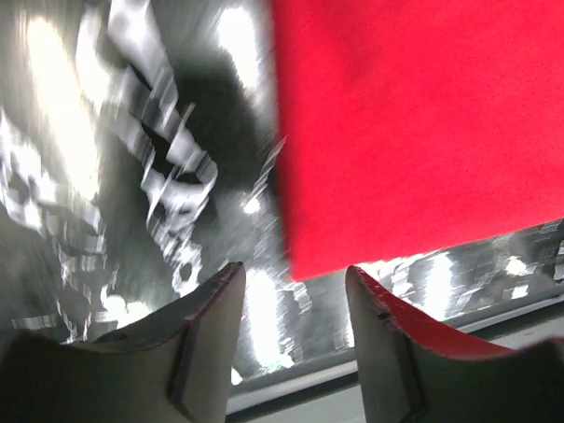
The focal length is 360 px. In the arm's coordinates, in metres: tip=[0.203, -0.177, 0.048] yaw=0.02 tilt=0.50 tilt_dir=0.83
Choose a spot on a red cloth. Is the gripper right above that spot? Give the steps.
Red cloth: pixel (438, 120)
Where the gripper would land: (269, 232)
Gap right in the picture ≈ 0.083 m
Gap up in the picture ≈ 0.050 m
Picture right, in the arm's axes = (cos(yaw), sin(yaw)) = (cos(0.02), sin(0.02)) = (1.000, 0.020)
Picture up, in the arm's axes = (-sin(yaw), cos(yaw)) = (-0.020, 1.000)
Move = gap right × picture right + gap up × picture up = 0.083 × (1.000, 0.020) + 0.050 × (-0.020, 1.000) = (0.082, 0.052) m
Goal = tip + move = (0.203, -0.177) + (0.082, 0.052) = (0.285, -0.125) m
Distance to move = √(0.082² + 0.052²) = 0.097 m
Lined up (within 0.02 m)? 0.097 ≥ 0.02, so no
